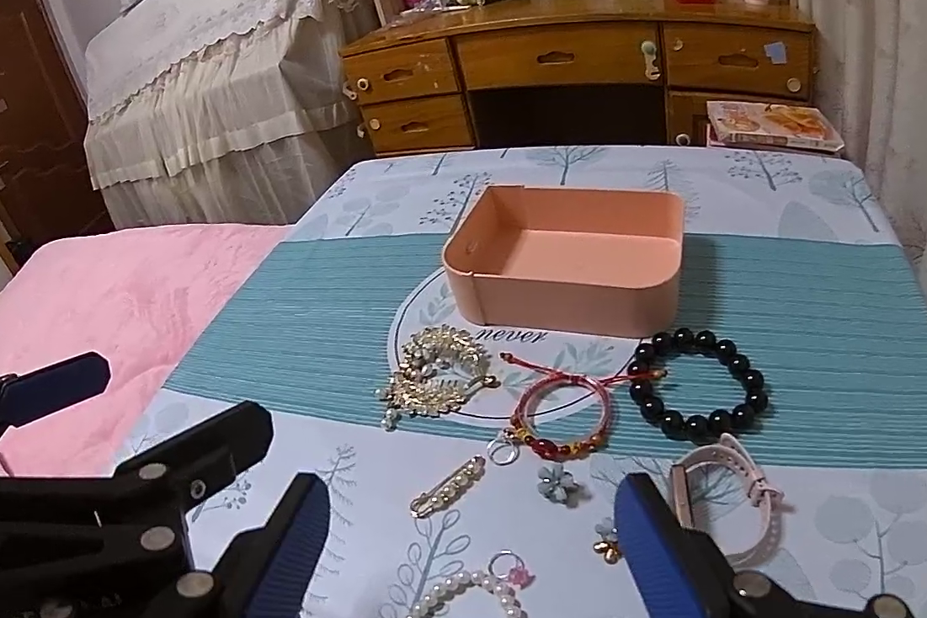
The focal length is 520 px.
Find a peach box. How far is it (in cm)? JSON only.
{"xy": [579, 261], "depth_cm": 42.2}
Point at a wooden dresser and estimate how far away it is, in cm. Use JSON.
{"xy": [594, 66], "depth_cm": 102.7}
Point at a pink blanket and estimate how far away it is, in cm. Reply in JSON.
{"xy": [135, 295], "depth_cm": 88.6}
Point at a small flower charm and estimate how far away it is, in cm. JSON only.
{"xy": [556, 485], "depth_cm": 27.7}
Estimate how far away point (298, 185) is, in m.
1.491
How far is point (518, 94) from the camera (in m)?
1.384
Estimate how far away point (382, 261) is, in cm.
49.4
